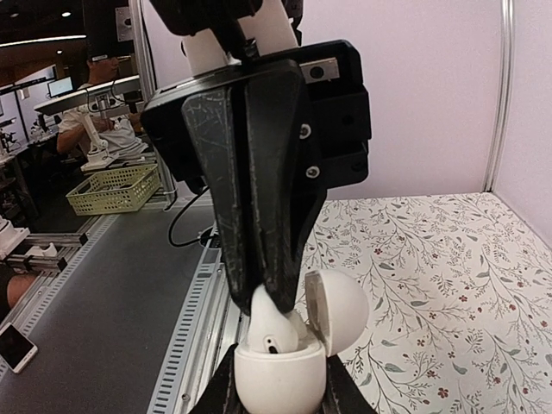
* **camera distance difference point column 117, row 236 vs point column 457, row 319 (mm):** 316
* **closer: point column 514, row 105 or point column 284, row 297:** point column 284, row 297
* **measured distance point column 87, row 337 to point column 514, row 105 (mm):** 1186
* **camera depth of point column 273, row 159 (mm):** 87
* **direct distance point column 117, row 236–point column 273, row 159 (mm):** 778
